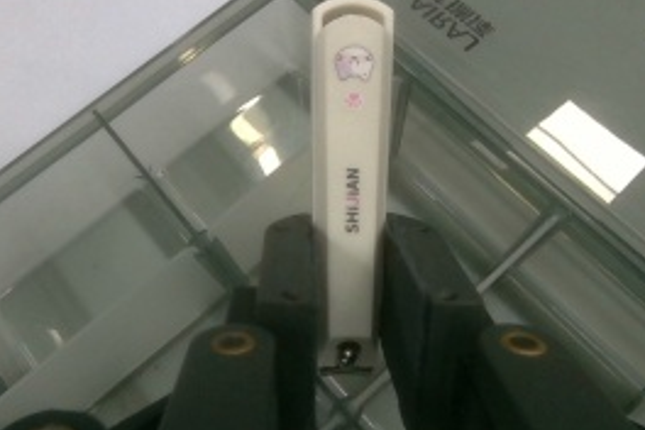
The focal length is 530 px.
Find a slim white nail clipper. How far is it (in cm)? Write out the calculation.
Pixel: (353, 20)
Opposite edges: (313, 182), (387, 184)
Size in pixels = sqrt((387 - 313)**2 + (184 - 182)**2) = 74 px
Actual size ~ 1.2 cm
Depth = focal length * actual size / size in pixels = 530 * 1.2 / 74 = 8.6 cm
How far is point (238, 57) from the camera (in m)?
0.158
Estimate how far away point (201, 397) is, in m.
0.058
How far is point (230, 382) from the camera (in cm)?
6.1
